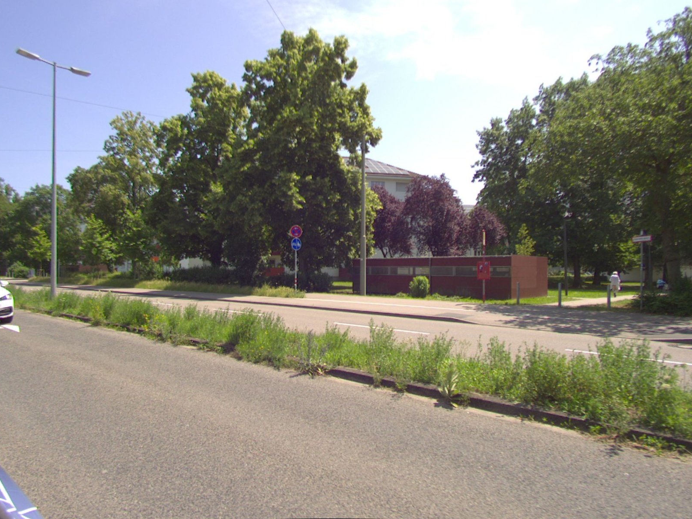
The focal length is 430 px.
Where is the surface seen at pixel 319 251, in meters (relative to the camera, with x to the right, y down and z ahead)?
(-1.82, -0.50, 29.53)

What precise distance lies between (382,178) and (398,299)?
3834cm

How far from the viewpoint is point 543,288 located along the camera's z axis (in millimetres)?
24728

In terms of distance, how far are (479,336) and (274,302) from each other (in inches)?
472

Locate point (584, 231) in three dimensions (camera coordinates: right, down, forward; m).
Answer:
(25.20, -2.90, 46.27)

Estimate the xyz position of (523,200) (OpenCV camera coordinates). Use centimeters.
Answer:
(1987, -639, 4875)

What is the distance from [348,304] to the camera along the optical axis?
19.2m

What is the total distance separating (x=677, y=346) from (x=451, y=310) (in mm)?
7337

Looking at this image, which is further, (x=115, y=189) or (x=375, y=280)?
(x=115, y=189)

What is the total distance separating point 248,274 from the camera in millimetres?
30553

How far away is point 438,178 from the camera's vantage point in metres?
36.9

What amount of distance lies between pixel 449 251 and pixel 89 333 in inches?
1179

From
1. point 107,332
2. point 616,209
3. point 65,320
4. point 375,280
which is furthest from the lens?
point 616,209

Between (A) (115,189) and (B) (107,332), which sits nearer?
(B) (107,332)

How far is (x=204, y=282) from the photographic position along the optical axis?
33597 millimetres

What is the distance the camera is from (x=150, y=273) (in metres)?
42.4

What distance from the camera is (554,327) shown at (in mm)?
12019

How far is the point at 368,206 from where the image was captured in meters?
28.8

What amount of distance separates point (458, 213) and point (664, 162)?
20777mm

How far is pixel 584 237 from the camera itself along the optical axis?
152 ft

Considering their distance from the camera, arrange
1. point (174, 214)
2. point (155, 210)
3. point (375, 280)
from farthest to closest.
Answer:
point (155, 210), point (174, 214), point (375, 280)

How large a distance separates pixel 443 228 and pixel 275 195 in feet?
51.8

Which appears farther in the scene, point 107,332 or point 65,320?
point 65,320
